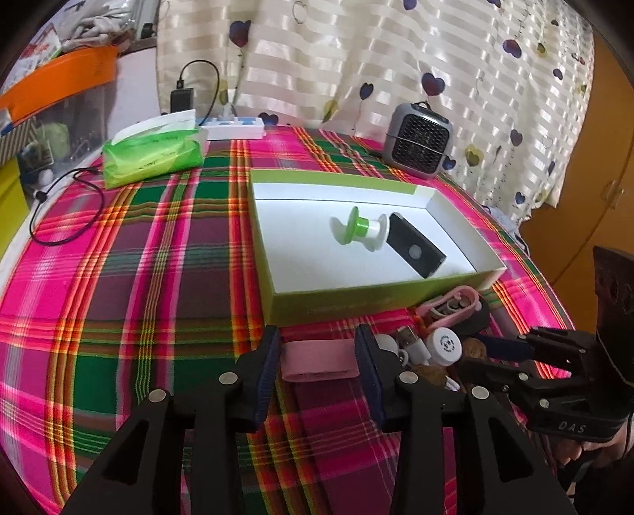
1. What's the z-distance of the flat pink case at (319, 358) from the camera? Round it. Answer in a sentence.
Measured from the camera, the flat pink case at (319, 358) is 11 cm away.
2. What's the distance between the power strip at (234, 128) and the green tissue pack at (153, 154)? Round it. Answer in a sentence.
The distance from the power strip at (234, 128) to the green tissue pack at (153, 154) is 17 cm.
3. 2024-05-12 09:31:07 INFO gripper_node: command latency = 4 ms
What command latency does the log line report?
The log line reports a command latency of 4 ms.
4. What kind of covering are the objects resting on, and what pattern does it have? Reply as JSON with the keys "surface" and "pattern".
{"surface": "cloth", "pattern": "plaid"}
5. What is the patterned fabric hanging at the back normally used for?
It is a curtain, normally used to cover a window and block light or give privacy.
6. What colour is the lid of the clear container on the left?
The container's lid is orange.
